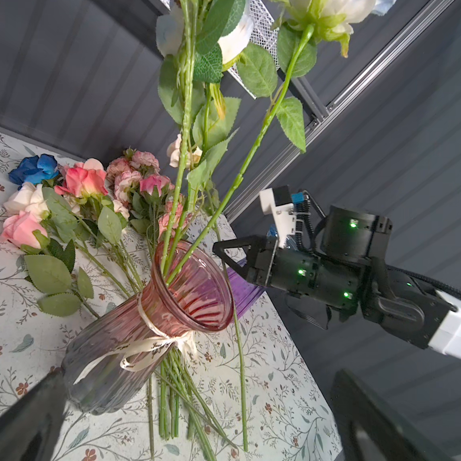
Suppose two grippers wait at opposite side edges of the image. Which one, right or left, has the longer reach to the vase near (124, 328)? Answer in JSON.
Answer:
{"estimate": "right"}
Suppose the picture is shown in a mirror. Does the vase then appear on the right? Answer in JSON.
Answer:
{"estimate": "yes"}
